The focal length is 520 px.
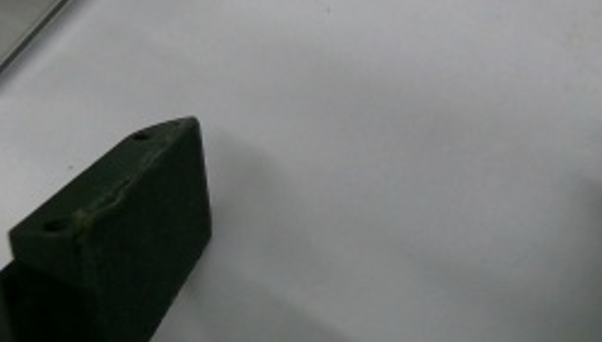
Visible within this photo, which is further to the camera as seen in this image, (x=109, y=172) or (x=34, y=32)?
(x=34, y=32)

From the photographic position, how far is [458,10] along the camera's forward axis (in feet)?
0.51

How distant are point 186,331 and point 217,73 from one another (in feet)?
0.24

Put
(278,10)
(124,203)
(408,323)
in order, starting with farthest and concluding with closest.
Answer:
(278,10) > (408,323) > (124,203)

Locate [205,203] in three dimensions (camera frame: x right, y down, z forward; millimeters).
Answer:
(-20, 7, 116)

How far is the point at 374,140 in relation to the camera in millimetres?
148

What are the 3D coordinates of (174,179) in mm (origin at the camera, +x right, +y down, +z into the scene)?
(-22, 1, 96)

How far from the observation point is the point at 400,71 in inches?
6.03

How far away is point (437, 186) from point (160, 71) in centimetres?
9.0

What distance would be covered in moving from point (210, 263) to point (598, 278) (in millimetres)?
101

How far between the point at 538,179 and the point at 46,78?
0.15 metres

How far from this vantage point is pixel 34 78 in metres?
0.17

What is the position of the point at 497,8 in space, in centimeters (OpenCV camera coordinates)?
(6.2, -5.1, 15.5)

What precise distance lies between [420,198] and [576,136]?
1.93 inches

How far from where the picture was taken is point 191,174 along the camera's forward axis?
0.10 m

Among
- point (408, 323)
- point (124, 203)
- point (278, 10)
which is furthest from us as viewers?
point (278, 10)

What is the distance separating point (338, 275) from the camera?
0.14 m

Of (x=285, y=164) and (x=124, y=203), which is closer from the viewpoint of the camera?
(x=124, y=203)

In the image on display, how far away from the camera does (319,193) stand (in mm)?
146

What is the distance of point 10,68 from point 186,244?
0.347ft

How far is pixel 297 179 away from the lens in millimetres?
148

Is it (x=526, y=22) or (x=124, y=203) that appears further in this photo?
(x=526, y=22)

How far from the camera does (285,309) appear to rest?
0.14m
